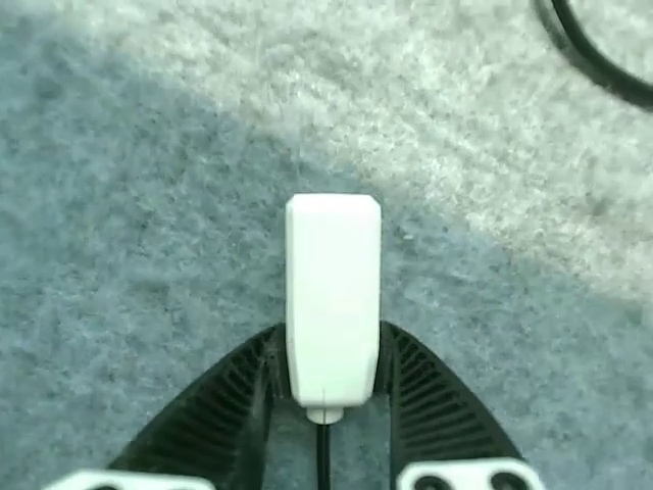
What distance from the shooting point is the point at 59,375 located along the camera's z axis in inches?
5.20

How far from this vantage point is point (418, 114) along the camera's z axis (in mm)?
122

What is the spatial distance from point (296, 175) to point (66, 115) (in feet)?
0.211

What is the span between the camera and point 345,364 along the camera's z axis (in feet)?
0.354

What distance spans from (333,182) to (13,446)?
0.122 metres

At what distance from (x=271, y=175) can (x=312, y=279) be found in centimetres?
3.6

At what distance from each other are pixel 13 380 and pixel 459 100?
0.485ft

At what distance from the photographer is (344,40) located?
0.121m

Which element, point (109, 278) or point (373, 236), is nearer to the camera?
point (373, 236)

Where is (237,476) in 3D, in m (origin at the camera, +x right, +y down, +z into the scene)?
(-0.017, 0.038, 0.077)

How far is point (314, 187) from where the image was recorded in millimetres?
125

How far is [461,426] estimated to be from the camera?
87mm

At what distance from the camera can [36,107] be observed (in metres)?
0.125

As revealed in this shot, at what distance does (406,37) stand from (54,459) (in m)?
0.156

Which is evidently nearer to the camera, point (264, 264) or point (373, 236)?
point (373, 236)

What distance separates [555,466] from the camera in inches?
5.13

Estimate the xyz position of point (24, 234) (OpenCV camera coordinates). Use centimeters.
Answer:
(-8.8, -0.3, 12.8)

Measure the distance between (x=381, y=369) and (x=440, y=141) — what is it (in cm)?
6.1

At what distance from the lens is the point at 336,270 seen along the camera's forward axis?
0.104 meters

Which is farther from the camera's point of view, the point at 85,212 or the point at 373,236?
the point at 85,212

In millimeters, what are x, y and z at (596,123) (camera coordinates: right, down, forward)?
(67, -32, 121)
